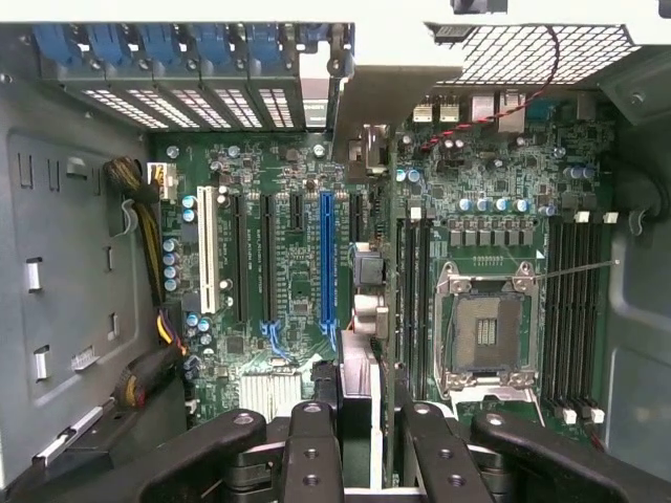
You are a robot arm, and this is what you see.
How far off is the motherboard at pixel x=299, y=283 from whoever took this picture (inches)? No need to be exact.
The depth is 12 in.
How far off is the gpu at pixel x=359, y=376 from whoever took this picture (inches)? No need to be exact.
That's 5 in.
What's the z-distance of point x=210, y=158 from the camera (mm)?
About 283 mm.
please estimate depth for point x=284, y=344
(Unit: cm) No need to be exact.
About 30 cm.
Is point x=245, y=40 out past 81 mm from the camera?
yes
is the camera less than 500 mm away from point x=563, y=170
yes
